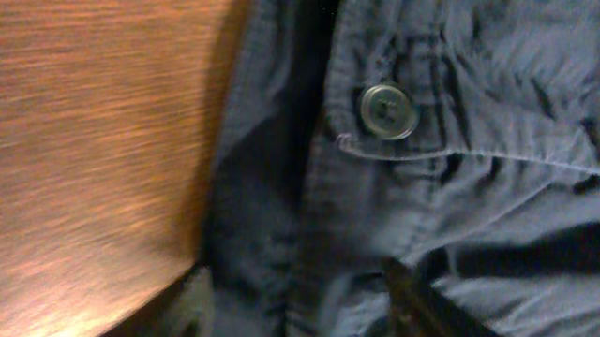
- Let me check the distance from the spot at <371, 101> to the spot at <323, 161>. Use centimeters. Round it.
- approx. 3 centimeters
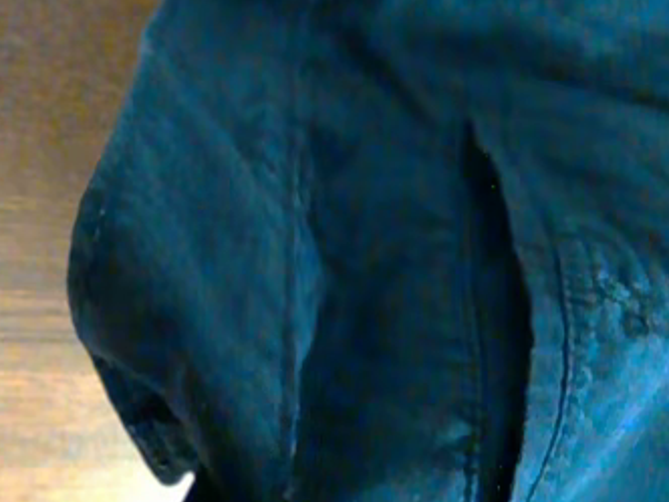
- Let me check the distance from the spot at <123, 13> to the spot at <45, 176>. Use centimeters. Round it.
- approx. 7 centimeters
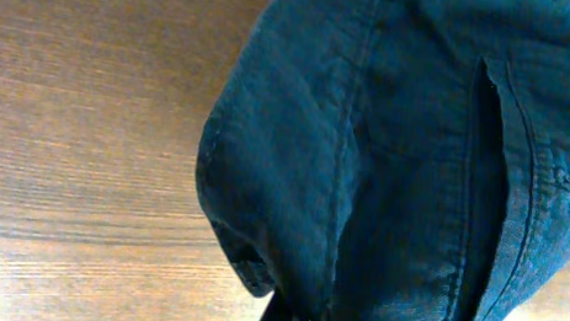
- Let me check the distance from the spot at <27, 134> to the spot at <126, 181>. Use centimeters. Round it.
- approx. 6 centimeters
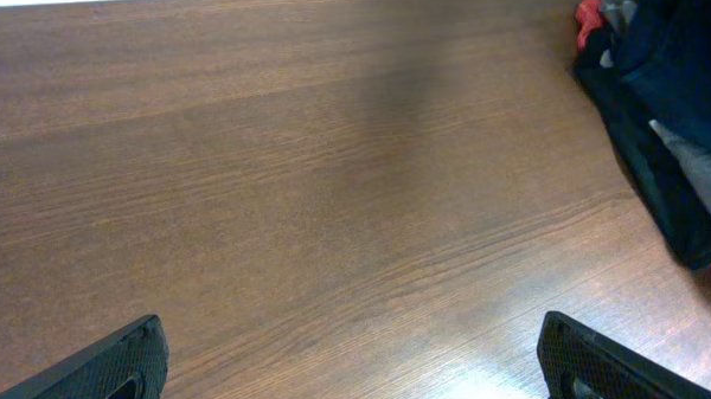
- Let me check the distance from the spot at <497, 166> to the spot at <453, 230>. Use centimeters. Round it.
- approx. 12 centimeters
